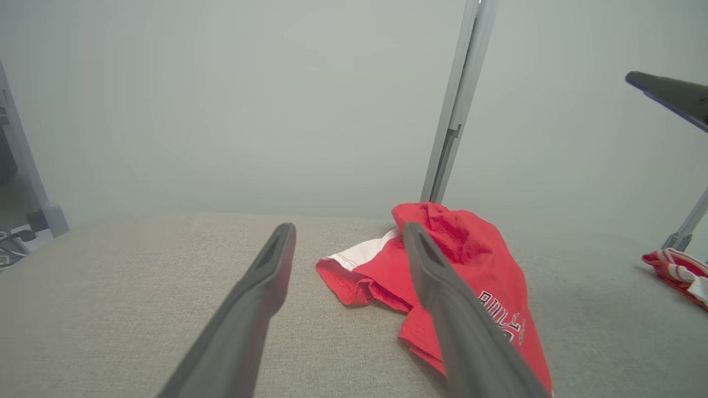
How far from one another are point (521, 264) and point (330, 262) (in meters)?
0.26

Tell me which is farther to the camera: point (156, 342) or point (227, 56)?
point (227, 56)

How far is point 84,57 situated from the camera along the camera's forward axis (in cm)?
51.2

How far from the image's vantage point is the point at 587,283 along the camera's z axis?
0.34m

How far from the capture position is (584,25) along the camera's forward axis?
0.60 meters

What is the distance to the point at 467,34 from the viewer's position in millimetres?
596

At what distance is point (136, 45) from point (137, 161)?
0.813 ft

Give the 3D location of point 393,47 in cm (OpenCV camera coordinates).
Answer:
(8.8, -35.8, 58.6)

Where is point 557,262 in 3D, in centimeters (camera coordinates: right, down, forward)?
(29.4, 7.3, 38.3)

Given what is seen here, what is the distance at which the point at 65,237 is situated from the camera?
35.5 centimetres

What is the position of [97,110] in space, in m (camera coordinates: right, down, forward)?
(-0.548, -0.217, 0.560)

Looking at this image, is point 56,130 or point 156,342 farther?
point 56,130

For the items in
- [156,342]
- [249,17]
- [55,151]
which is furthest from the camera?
[55,151]

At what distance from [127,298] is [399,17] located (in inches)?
25.92

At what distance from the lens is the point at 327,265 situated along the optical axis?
0.31m

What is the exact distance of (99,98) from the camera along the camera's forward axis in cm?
55.0

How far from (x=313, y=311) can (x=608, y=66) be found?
0.91 m

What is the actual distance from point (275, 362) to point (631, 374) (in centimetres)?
31.1

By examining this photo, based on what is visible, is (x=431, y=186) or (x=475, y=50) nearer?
(x=475, y=50)

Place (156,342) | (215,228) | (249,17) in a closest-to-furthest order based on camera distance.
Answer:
(156,342)
(215,228)
(249,17)

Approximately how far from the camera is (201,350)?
0.06 m

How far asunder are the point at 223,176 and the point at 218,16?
1.092 ft

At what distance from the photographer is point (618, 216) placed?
868 millimetres
